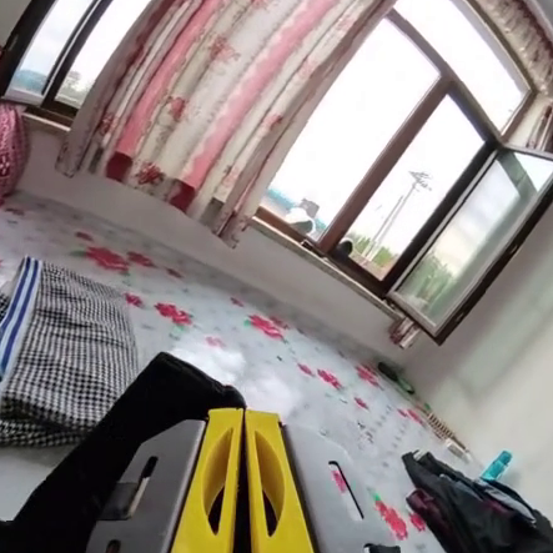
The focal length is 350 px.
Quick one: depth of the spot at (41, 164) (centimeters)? It's 143.1 cm away.
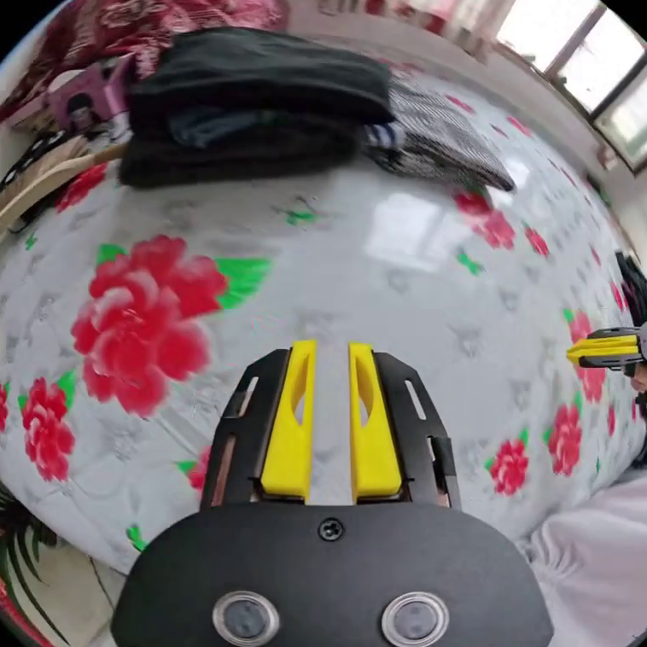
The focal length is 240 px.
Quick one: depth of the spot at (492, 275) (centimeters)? It's 23.5 cm away.
